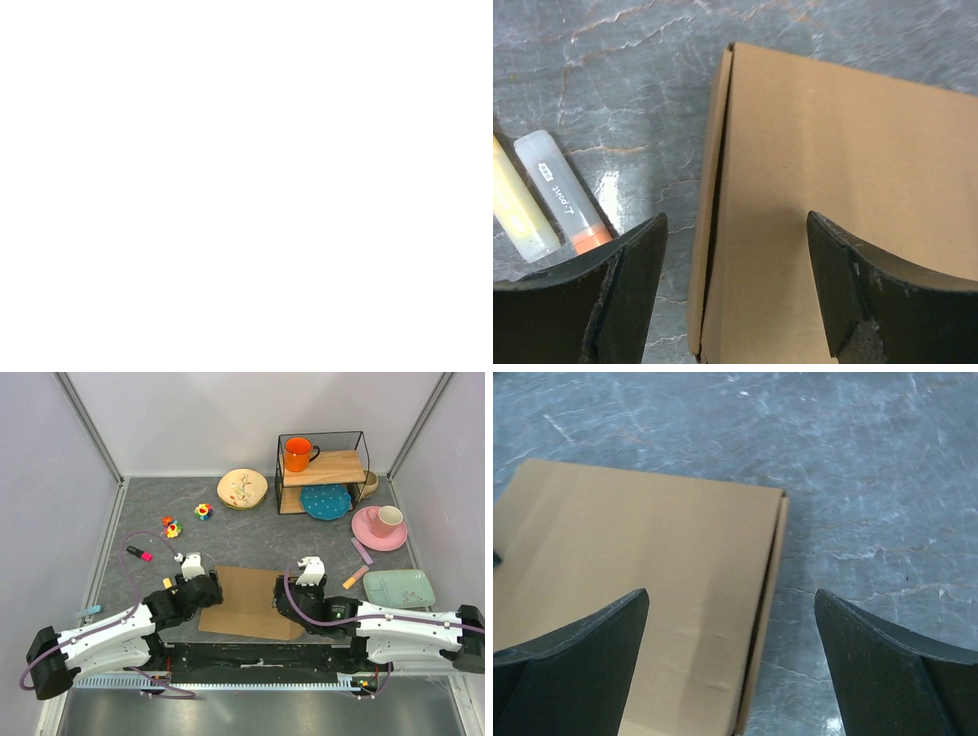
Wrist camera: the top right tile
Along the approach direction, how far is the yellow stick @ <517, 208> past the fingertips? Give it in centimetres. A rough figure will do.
About 3 centimetres.
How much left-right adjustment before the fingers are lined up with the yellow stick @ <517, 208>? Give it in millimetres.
Left 142 millimetres.
